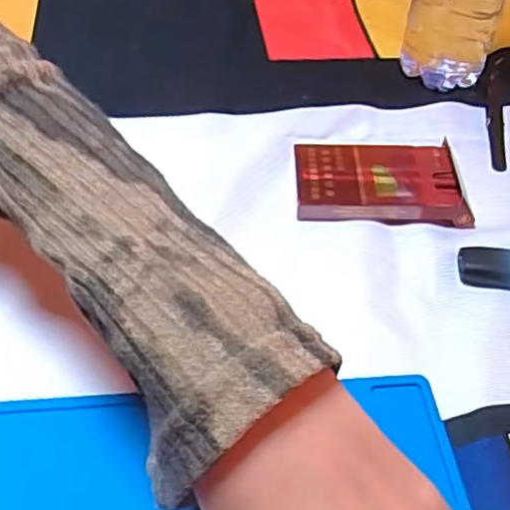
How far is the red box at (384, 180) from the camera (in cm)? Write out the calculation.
Edges: (296, 187), (462, 186)
Real size: about 10.1 cm
Size in the image = sqrt((462 - 296)^2 + (187 - 186)^2) = 166 px
Focal length: about 680 px
Distance = focal length * real size / size in the image = 680 * 10.1 / 166 = 41.4 cm
